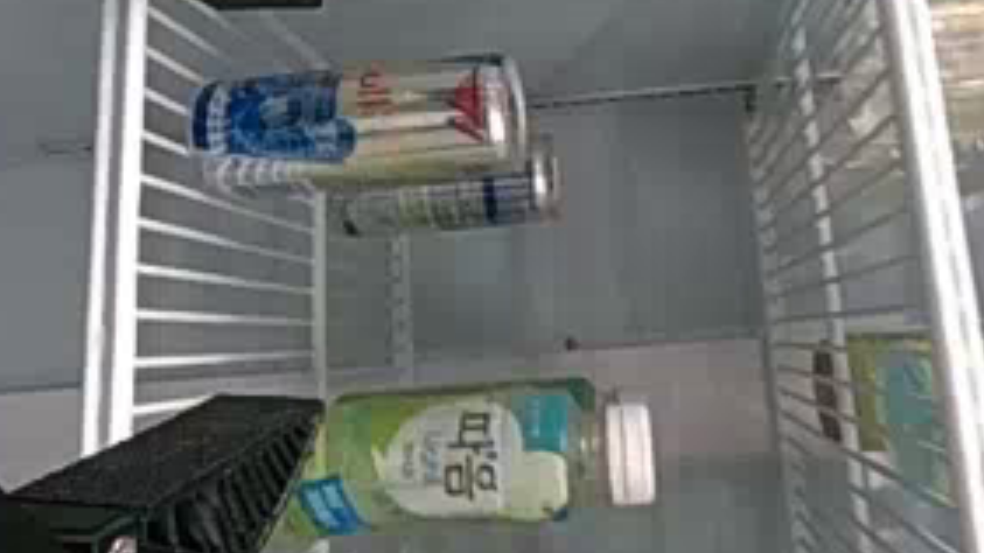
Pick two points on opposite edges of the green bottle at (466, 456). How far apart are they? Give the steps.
Real size ≈ 5.1 cm
Opposite edges: (462, 390), (471, 519)
Size in pixels = √((471 − 462)² + (519 − 390)²) = 129 px
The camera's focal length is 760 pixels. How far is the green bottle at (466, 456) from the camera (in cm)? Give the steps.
Depth = focal length × real size ÷ size in pixels = 760 × 5.1 ÷ 129 = 30.0 cm
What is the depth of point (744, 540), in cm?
55.6
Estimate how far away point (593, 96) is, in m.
0.585
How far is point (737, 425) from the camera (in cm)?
55.7
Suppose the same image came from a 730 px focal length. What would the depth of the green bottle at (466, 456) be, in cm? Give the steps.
Depth = focal length × real size ÷ size in pixels = 730 × 5.1 ÷ 129 = 28.9 cm
